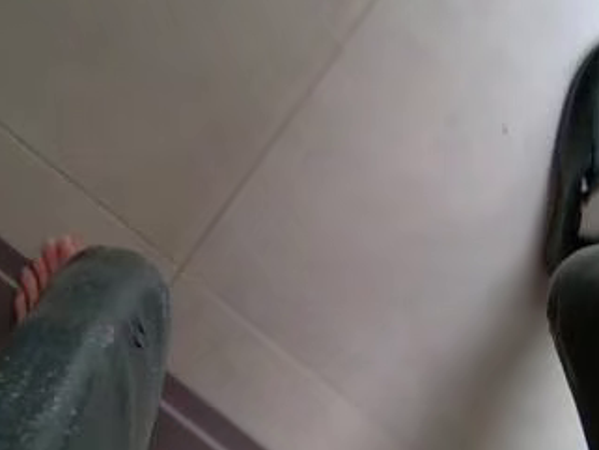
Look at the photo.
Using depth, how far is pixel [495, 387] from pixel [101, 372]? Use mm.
616 mm.

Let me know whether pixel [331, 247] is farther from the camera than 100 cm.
No.

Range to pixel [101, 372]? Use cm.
7 cm.

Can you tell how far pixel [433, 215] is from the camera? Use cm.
64 cm.

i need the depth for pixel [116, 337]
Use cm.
8 cm.

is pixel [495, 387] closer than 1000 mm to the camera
Yes.

